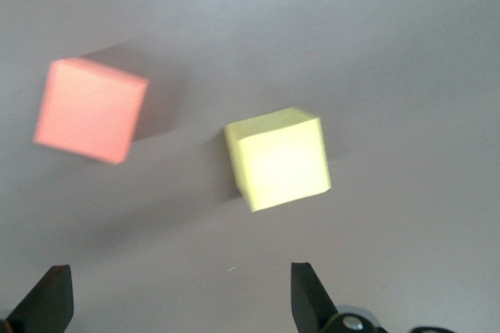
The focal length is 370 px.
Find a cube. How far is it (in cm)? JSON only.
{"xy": [277, 153], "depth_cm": 28.6}
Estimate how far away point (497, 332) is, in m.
0.425
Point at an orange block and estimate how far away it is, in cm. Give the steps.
Location: (92, 100)
Opposite edges: (44, 96), (136, 121)
Span in pixels = sqrt((136 - 44)^2 + (121 - 96)^2) = 95 px
Actual span ≈ 6.7 cm
Depth = focal length * actual span / span in pixels = 370 * 6.7 / 95 = 26.1 cm
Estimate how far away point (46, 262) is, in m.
0.353
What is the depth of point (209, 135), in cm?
33.9
